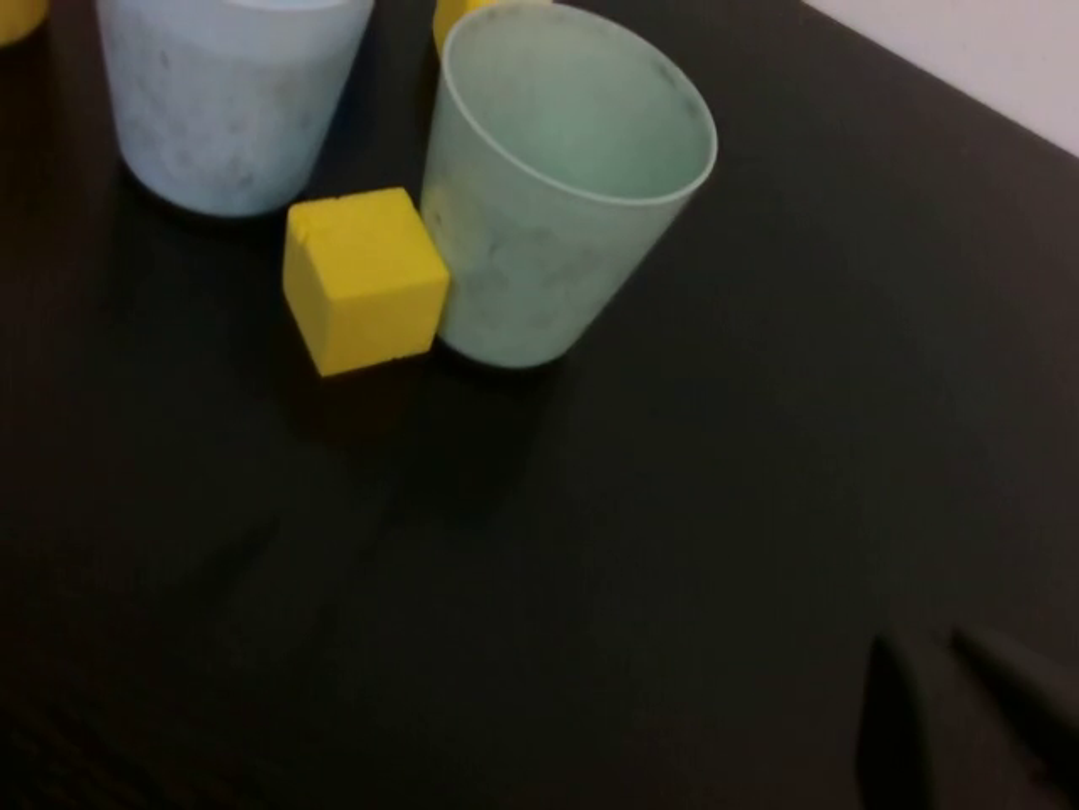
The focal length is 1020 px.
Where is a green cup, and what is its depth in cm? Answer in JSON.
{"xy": [557, 186], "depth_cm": 26.0}
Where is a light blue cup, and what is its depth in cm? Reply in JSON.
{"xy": [228, 85], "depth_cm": 28.8}
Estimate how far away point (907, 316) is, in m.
0.427
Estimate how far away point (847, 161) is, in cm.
48.6
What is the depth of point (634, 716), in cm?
28.3
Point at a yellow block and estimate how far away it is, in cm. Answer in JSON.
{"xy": [363, 280], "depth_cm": 29.1}
